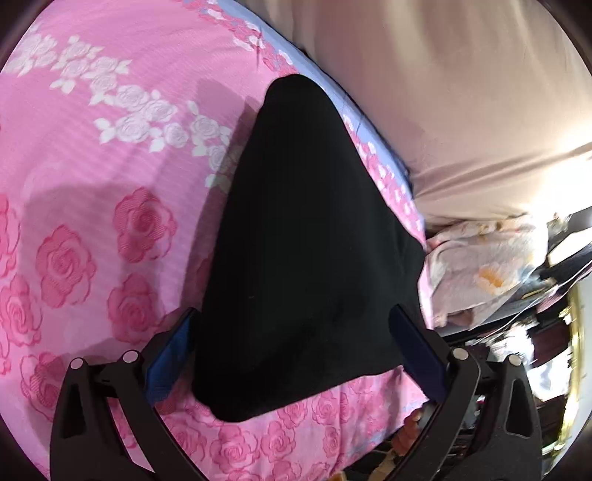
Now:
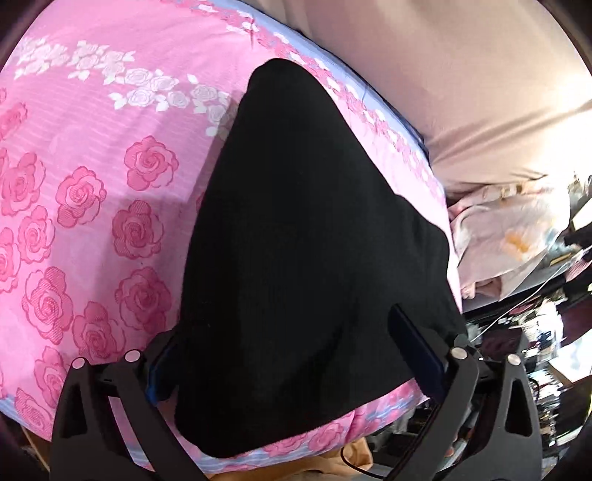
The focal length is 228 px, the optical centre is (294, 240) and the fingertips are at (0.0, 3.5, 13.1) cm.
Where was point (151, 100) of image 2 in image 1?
[145, 135]
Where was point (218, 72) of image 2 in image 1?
[221, 99]
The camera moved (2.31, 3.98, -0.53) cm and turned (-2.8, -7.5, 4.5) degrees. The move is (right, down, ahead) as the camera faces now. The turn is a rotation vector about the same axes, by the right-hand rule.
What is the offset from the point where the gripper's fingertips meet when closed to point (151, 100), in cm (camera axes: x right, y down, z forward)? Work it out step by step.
Match in image 1: (145, 135)
Lens distortion: too large to triangulate
Estimated depth ~ 11.9 cm
Right of the camera ~ -10.5 cm
Down from the camera ~ -10.3 cm
Offset = (right, down, depth) - fingertips = (-10.5, -10.3, 11.9) - (0.0, 3.5, 13.1) = (-10.5, -13.8, -1.2) cm
Is that point where the fingertips would close? no
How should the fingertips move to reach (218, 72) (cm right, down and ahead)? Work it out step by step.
Match in image 1: (221, 99)
Lens distortion: too large to triangulate
Estimated depth ~ 17.1 cm
Right of the camera ~ -7.5 cm
Down from the camera ~ -16.7 cm
Offset = (right, down, depth) - fingertips = (-7.5, -16.7, 17.1) - (0.0, 3.5, 13.1) = (-7.5, -20.2, 4.0) cm
Is that point where the fingertips would close? no
